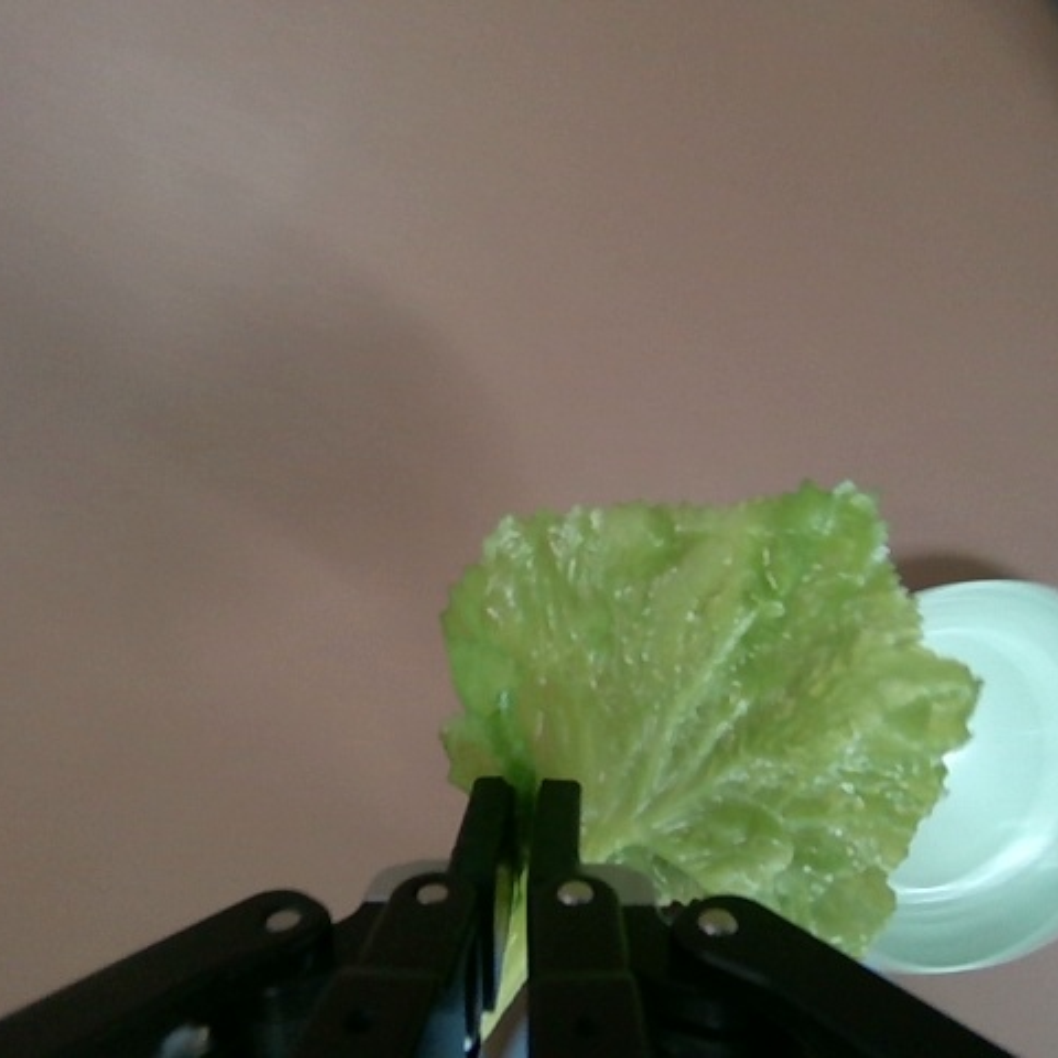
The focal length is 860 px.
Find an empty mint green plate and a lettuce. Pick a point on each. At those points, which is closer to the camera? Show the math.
Empty mint green plate: pixel (1043, 794), depth: about 43.1 cm
Lettuce: pixel (715, 695), depth: about 15.7 cm
Depths: 15.7 < 43.1
Answer: lettuce
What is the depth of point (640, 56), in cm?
35.8
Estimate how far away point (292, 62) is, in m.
0.34
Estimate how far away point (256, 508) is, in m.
0.36
